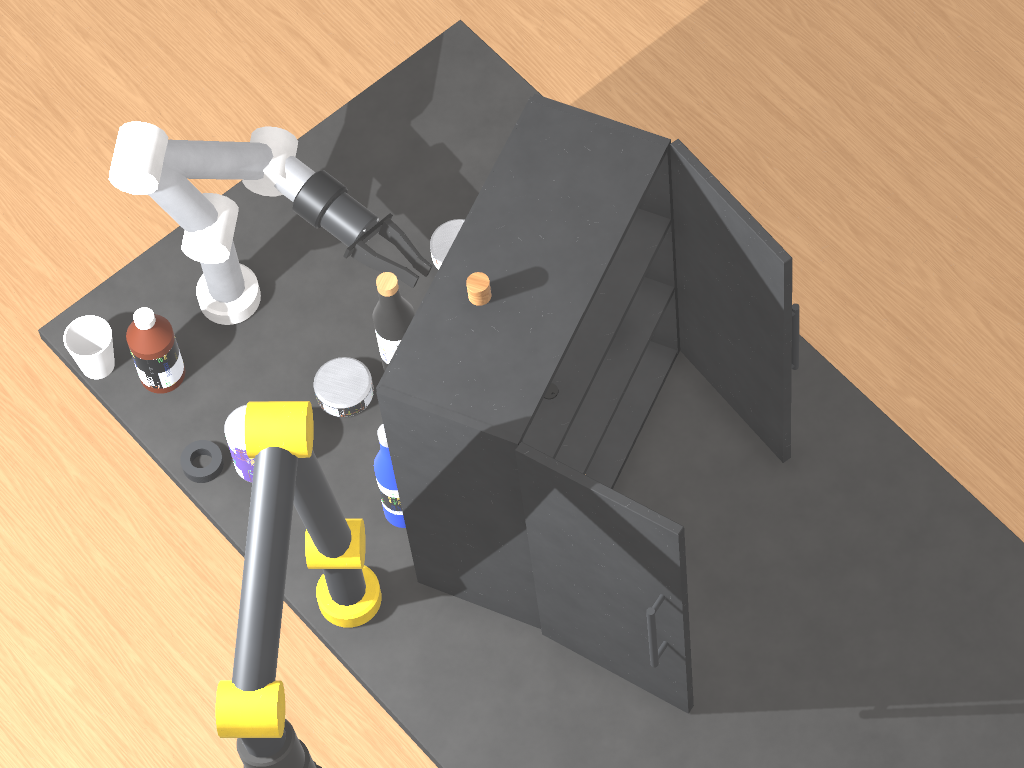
What's the depth to point 104,505?
about 5.55 metres
Please report the distance between the lens and point 603,302.
about 4.36 metres
For this image, determine the depth of the bottle at 155,351.
about 4.67 metres
Which is at less depth: the cylinder at 478,288 or point 816,331?
the cylinder at 478,288
